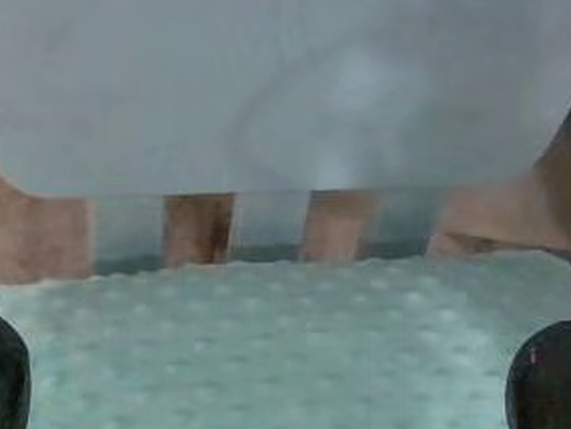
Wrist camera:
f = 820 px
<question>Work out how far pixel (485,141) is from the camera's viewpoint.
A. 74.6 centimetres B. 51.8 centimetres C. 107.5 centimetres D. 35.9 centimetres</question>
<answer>B. 51.8 centimetres</answer>
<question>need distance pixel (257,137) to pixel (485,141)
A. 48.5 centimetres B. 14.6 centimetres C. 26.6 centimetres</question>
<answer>B. 14.6 centimetres</answer>
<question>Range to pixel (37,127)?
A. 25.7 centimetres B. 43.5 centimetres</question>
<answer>B. 43.5 centimetres</answer>
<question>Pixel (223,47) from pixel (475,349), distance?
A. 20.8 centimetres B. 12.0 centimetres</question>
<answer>A. 20.8 centimetres</answer>
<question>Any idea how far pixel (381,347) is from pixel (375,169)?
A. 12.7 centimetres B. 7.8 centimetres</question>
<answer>A. 12.7 centimetres</answer>
